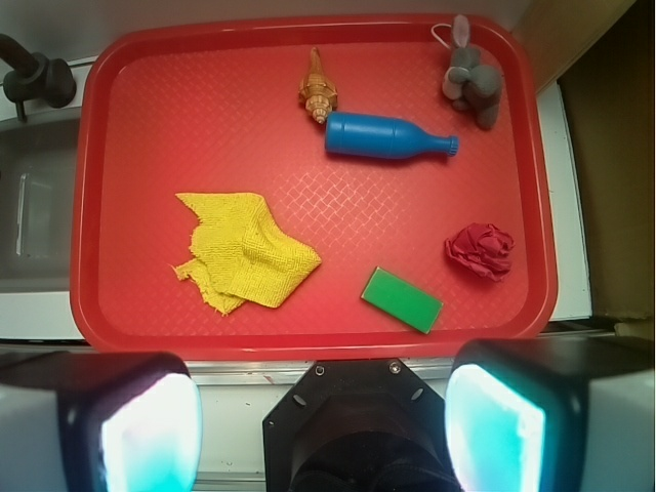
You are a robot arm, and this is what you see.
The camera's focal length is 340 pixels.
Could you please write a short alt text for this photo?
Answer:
A top-down view of a red tray holding several small, colourful objects, with dark gripper parts at the bottom edge.
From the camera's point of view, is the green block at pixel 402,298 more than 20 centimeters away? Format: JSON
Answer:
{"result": true}
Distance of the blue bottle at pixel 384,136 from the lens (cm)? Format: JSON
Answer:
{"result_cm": 27.5}
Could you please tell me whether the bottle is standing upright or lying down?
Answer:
Lying on its side
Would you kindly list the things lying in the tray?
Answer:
The tray holds a spiral shell, a blue bottle, a grey stuffed animal toy, a yellow cloth, a green block and a crumpled red paper-like ball.
